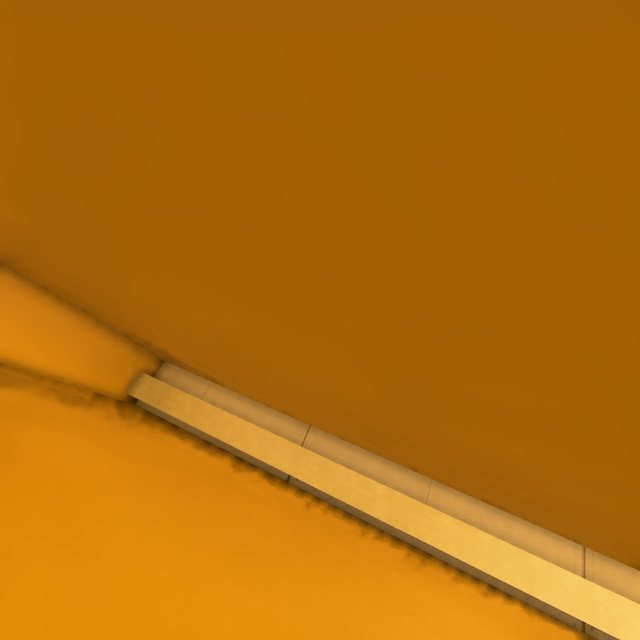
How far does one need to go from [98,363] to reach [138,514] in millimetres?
880

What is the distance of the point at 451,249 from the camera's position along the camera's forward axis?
0.11 m

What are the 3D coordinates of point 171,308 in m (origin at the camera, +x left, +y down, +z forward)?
(0.193, -0.015, 0.365)

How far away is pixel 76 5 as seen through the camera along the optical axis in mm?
86

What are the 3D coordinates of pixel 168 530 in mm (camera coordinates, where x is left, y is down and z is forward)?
(146, 202, 270)

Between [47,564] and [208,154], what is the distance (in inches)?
9.70

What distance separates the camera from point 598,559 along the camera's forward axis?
82.2 centimetres

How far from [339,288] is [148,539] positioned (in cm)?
27.0

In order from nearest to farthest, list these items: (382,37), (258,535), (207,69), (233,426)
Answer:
1. (382,37)
2. (207,69)
3. (258,535)
4. (233,426)

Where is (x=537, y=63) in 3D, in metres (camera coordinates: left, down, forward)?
(-0.045, -0.053, 0.058)

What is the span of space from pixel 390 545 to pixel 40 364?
3.469 ft

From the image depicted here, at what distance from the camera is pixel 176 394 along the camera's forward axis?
1.06 metres

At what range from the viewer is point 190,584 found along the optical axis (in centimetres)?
20.7

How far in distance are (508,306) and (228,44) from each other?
13.5 centimetres

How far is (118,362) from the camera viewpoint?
101.4cm

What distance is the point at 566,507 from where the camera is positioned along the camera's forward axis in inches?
17.45

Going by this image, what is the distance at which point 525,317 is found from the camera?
123 mm

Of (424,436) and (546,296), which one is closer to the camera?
(546,296)

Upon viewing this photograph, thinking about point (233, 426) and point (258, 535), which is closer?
point (258, 535)

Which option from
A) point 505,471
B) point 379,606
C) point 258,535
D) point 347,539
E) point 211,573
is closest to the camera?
point 211,573

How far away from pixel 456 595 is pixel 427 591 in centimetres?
11.7

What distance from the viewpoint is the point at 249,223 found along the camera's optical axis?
14.4 centimetres
